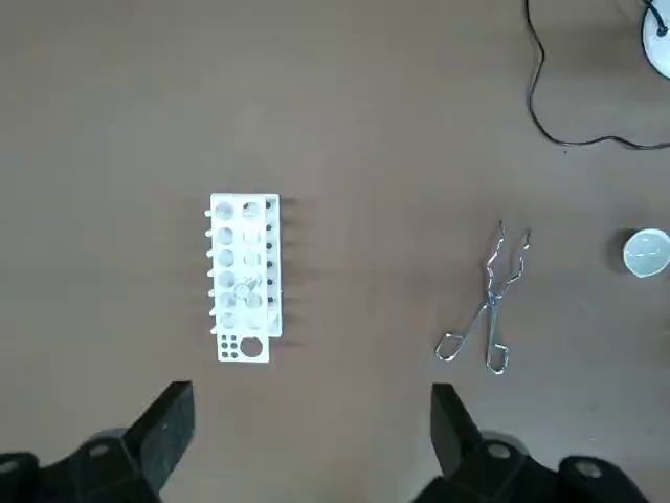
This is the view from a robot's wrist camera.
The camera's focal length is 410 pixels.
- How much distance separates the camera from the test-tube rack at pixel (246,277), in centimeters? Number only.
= 52.8
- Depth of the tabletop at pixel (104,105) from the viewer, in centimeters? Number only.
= 58.7
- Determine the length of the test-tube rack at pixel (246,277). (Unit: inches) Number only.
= 8.8
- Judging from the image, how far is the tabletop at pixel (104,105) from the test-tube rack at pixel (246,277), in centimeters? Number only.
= 33.8
